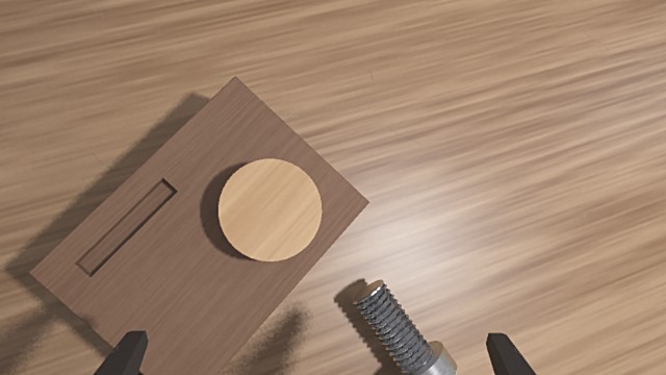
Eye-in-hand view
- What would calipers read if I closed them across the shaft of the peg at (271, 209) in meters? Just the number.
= 0.041
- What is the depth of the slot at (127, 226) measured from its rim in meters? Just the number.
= 0.005
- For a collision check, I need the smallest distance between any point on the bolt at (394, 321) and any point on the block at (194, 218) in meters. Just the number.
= 0.031
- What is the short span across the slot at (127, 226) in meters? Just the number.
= 0.008
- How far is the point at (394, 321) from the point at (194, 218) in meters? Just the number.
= 0.110
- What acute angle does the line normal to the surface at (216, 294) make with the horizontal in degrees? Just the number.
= 90
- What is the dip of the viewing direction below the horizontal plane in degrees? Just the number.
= 77
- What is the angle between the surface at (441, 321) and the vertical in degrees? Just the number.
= 90
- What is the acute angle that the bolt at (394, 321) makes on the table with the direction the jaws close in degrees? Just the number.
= 53
